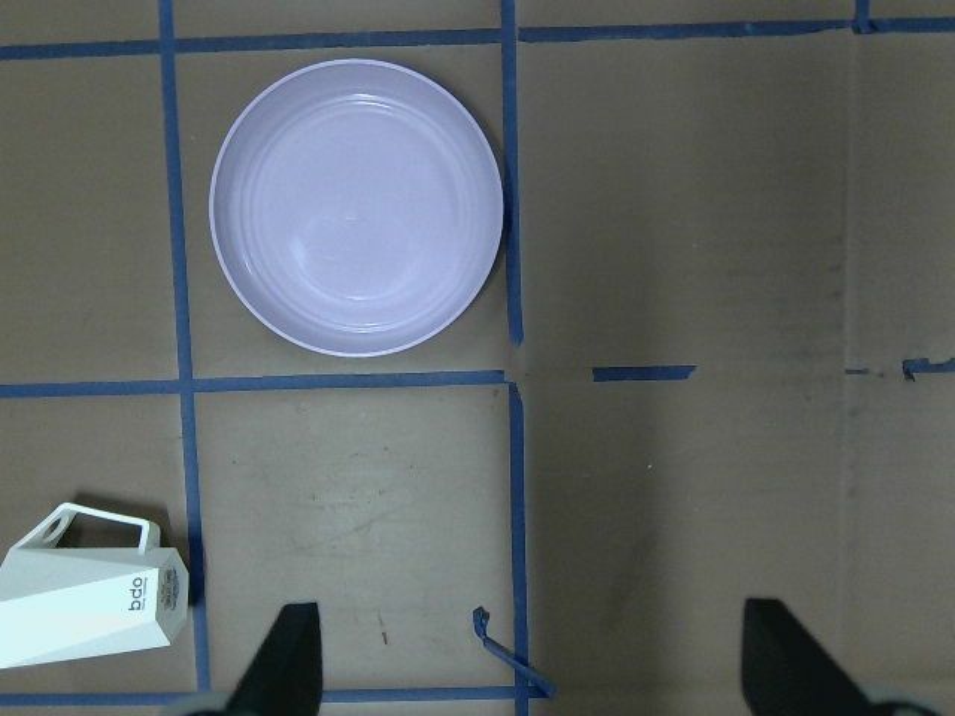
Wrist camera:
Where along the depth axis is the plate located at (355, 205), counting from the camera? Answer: roughly 0.489 m
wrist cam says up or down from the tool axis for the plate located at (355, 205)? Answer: up
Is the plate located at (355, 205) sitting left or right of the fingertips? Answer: left
